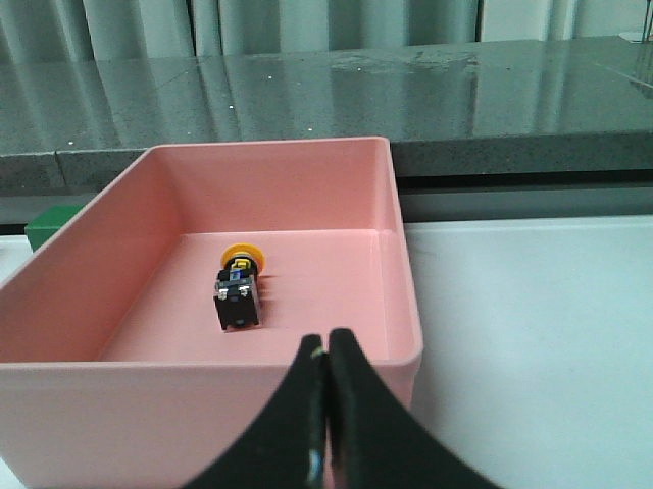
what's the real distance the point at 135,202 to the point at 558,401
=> roughly 37.3 centimeters
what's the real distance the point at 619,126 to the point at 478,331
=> roughly 28.2 centimeters
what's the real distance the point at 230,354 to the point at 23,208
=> roughly 34.8 centimeters
